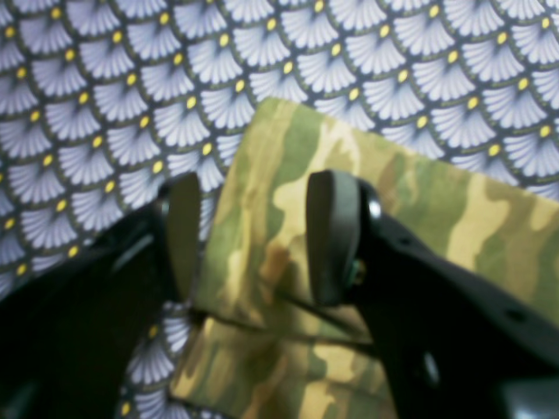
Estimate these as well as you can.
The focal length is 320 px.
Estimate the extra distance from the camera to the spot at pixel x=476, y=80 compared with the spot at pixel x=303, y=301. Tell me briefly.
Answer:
Approximately 26mm.
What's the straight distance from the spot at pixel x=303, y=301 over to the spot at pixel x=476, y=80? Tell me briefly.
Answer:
149mm
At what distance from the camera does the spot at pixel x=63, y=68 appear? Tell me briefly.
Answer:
Somewhere near 174mm.
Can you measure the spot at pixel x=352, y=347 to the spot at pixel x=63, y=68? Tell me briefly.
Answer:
Looks like 218mm.
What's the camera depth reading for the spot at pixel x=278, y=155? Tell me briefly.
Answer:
I'd say 165mm.
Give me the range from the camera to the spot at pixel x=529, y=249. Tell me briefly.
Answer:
That's 167mm.
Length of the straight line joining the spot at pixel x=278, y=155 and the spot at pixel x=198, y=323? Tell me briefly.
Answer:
Estimated: 96mm.
